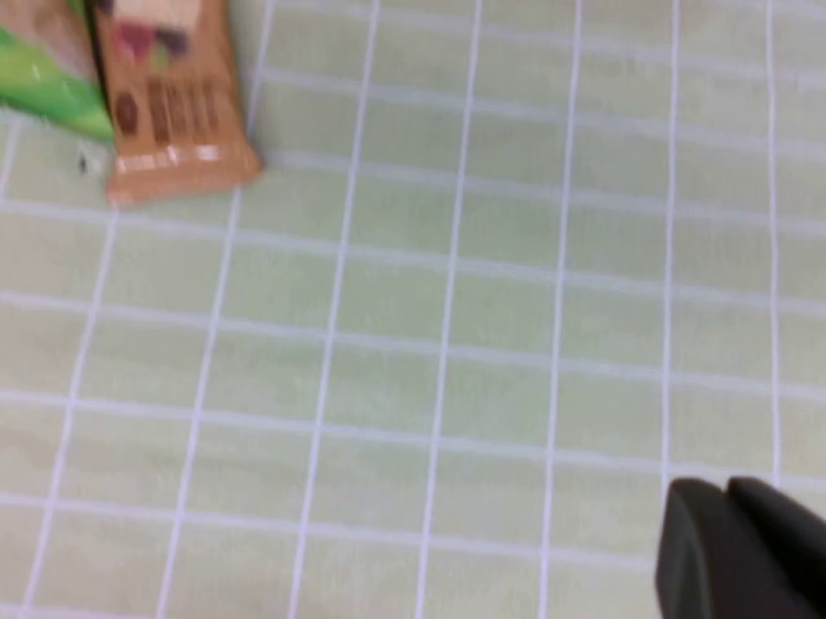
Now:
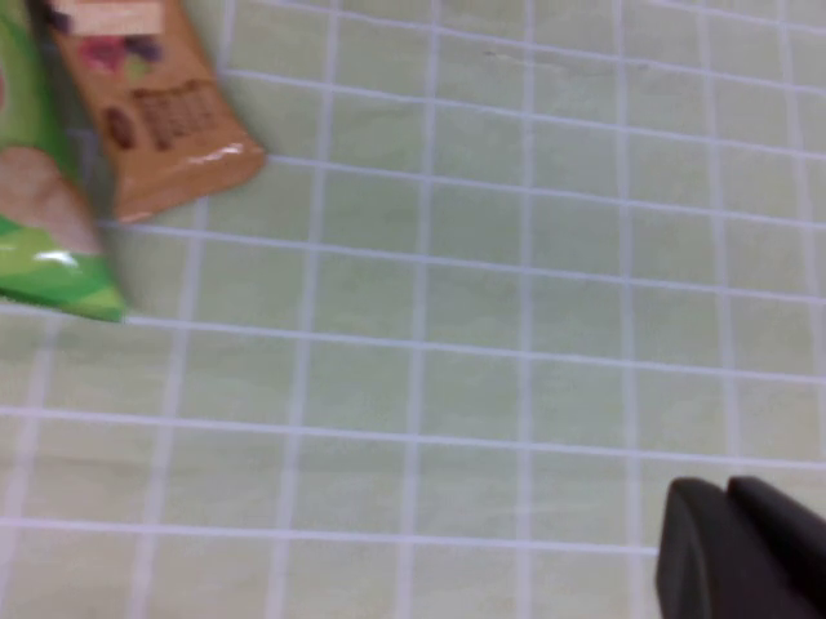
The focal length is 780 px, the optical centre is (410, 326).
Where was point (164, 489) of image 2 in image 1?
[311, 494]
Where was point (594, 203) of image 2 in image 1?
[743, 218]
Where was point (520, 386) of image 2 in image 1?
[658, 408]
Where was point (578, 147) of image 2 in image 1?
[729, 158]
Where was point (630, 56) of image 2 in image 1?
[787, 60]
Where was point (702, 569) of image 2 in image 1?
on the gripper
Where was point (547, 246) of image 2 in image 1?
[692, 264]
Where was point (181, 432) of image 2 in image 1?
[327, 441]
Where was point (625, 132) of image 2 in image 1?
[779, 142]
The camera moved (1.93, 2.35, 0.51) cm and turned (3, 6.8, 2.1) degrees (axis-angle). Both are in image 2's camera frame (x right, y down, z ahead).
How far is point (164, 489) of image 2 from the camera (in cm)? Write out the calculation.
Same point in image 1: (311, 494)
Lens distortion: small
Without the rotation = (311, 494) rotated by (-3, -6.8, -2.1) degrees = (220, 547)
Shift in y = 547 - 489 = 58 px
Pixels from centre = 547 - 326 = 221 px
Depth = (focal length * move down - pixels from centre * move ahead) / shift = (780 * 2.35 - 221 * 0.51) / 58 = (1833 - 112.71) / 58 = 1720.29 / 58 = 29.7 cm
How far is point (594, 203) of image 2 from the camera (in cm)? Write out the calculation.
Same point in image 1: (743, 218)
Lens distortion: small
Without the rotation = (743, 218) rotated by (-3, -6.8, -2.1) degrees = (634, 253)
Shift in y = 253 - 203 = 50 px
Pixels from centre = 253 - 326 = -73 px
Depth = (focal length * move down - pixels from centre * move ahead) / shift = (780 * 2.35 - (-73) * 0.51) / 50 = (1833 - (-37.23)) / 50 = 1870.23 / 50 = 37.4 cm
